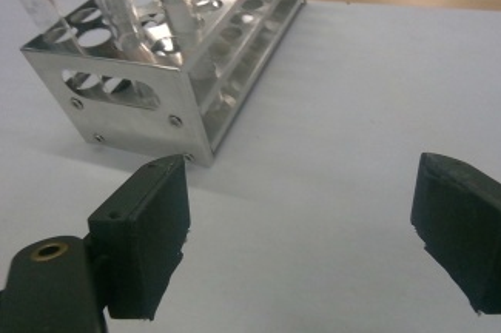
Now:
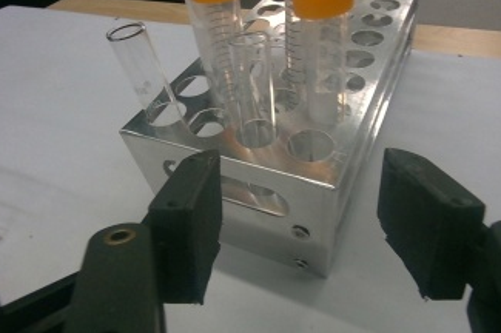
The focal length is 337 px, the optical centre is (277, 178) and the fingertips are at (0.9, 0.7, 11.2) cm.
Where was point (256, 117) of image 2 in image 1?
[130, 31]
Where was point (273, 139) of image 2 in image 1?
[141, 42]
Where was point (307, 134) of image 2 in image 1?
[169, 40]
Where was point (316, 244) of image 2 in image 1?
[189, 130]
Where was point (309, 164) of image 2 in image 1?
[164, 56]
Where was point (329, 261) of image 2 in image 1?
[207, 150]
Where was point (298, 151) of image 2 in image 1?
[158, 50]
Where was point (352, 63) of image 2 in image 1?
out of view
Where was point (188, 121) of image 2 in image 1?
[78, 37]
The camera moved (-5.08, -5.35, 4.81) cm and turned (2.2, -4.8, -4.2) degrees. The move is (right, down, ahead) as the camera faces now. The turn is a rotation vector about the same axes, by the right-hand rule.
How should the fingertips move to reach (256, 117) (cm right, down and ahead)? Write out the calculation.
In image 1: (130, 31)
Lens distortion: small
Corrected for the turn = (130, 31) rotated by (-2.2, 4.8, 4.2) degrees = (175, 42)
Disparity in x = 175 - 256 = -81 px
Pixels from centre = 175 - 277 = -102 px
Depth = (focal length * move right - pixels from centre * move ahead) / disparity = (337 * (-5.08) - (-102) * 4.81) / (-81) = (-1711.96 - (-490.62)) / (-81) = -1221.34 / (-81) = 15.1 cm
Right of the camera = (x - centre x) * depth / focal length = (256 - 277) * 15.1 / 337 = -0.9 cm
Down from the camera = (y - centre y) * depth / focal length = (117 - 178) * 15.1 / 337 = -2.7 cm
Offset = (right, down, depth) - fingertips = (-0.9, -2.7, 15.1) - (0.9, 0.7, 11.2) = (-1.8, -3.4, 3.9) cm
Is that point where the fingertips would close? no
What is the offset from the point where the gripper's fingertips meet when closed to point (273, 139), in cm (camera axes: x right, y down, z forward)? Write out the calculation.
In image 1: (141, 42)
Lens distortion: small
Corrected for the turn = (141, 42) rotated by (-2.2, 4.8, 4.2) degrees = (184, 52)
Disparity in x = 184 - 273 = -89 px
Pixels from centre = 184 - 277 = -93 px
Depth = (focal length * move right - pixels from centre * move ahead) / disparity = (337 * (-5.08) - (-93) * 4.81) / (-89) = (-1711.96 - (-447.33)) / (-89) = -1264.63 / (-89) = 14.2 cm
Right of the camera = (x - centre x) * depth / focal length = (273 - 277) * 14.2 / 337 = -0.2 cm
Down from the camera = (y - centre y) * depth / focal length = (139 - 178) * 14.2 / 337 = -1.6 cm
Offset = (right, down, depth) - fingertips = (-0.2, -1.6, 14.2) - (0.9, 0.7, 11.2) = (-1.1, -2.3, 3.0) cm
Is that point where the fingertips would close? no
